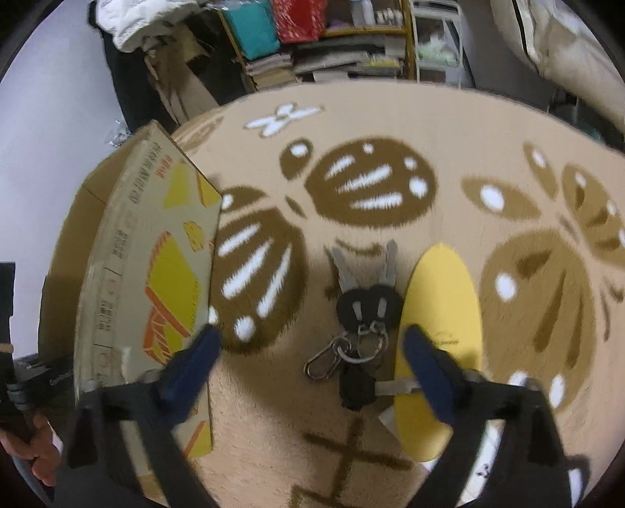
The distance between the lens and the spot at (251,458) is 0.126 metres.
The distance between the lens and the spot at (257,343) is 0.165 metres.
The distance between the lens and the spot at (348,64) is 0.732 metres.
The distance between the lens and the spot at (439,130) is 0.218 metres.
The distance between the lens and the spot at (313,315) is 0.166 metres.
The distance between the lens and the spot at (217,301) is 0.183 metres.
